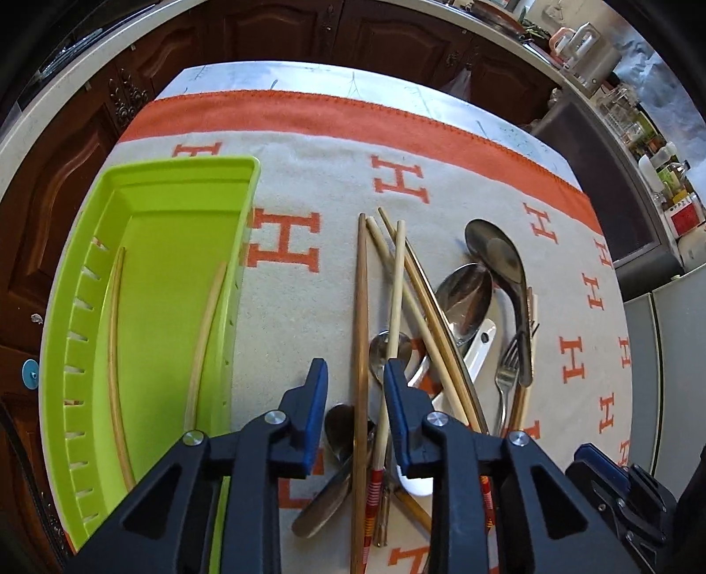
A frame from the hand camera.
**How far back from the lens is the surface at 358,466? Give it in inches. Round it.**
5 inches

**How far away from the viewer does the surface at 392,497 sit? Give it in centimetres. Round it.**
13 centimetres

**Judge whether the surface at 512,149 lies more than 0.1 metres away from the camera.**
yes

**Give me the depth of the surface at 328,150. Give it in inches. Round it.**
8 inches

